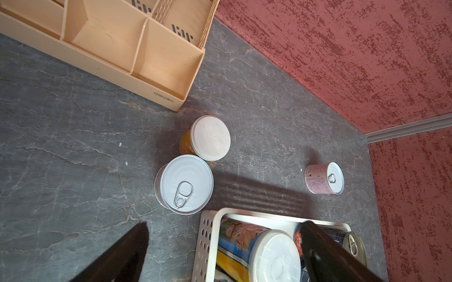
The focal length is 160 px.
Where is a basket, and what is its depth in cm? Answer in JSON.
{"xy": [118, 38], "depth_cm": 24.3}
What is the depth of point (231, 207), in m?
0.309
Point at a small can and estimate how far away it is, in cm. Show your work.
Position in the image: (324, 176)
Edges: (305, 182), (343, 177)
Size in pixels = sqrt((343 - 305)**2 + (182 - 177)**2) = 38 px
Actual size ~ 9.7 cm
Distance from the camera = focal length * actual size / size in pixels = 160 * 9.7 / 38 = 40.8 cm
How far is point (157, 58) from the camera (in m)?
0.272
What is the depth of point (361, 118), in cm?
68.0
